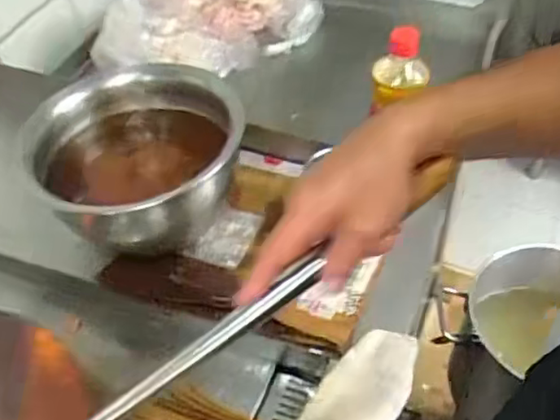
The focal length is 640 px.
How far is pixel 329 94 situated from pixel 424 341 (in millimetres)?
692

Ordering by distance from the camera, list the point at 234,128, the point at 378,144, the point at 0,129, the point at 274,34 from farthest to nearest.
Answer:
1. the point at 274,34
2. the point at 0,129
3. the point at 234,128
4. the point at 378,144

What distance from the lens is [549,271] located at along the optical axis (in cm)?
115.6

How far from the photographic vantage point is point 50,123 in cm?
88.7

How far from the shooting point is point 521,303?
3.929ft

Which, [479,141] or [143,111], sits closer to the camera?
[479,141]

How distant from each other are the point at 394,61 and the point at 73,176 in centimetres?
47.7

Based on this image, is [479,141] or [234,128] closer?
[479,141]

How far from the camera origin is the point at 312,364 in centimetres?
85.0

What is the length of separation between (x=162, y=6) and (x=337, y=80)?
377mm

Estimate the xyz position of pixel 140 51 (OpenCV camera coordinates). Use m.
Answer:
(-0.243, -0.276, 1.151)

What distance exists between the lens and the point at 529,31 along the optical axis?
203.8 centimetres

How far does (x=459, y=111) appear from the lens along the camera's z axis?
1.478 feet

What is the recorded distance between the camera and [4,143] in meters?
1.104

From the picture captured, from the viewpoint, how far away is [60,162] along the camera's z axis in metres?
0.910

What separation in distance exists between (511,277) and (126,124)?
0.727 m

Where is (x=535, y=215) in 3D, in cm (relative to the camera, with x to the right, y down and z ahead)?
(74.9, 1.6, 184.8)

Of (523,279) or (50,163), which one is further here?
(523,279)

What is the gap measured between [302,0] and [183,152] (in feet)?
1.573

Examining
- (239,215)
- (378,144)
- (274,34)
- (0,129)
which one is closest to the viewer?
(378,144)

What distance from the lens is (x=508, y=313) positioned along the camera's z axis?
120.8 centimetres

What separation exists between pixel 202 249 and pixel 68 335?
0.257m

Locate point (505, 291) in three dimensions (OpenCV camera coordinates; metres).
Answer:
(0.425, 0.154, 1.188)
